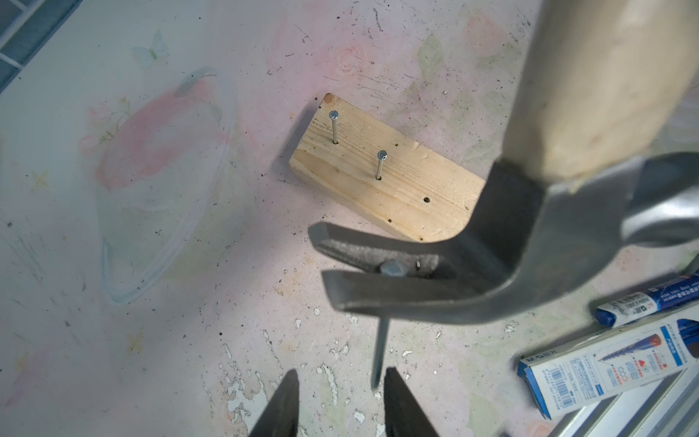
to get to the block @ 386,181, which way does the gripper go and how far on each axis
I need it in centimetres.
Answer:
right by 4.2 cm / up by 2.6 cm / forward by 16.2 cm
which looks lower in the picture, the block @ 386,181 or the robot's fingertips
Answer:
the robot's fingertips
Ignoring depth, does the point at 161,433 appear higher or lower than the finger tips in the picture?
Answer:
lower
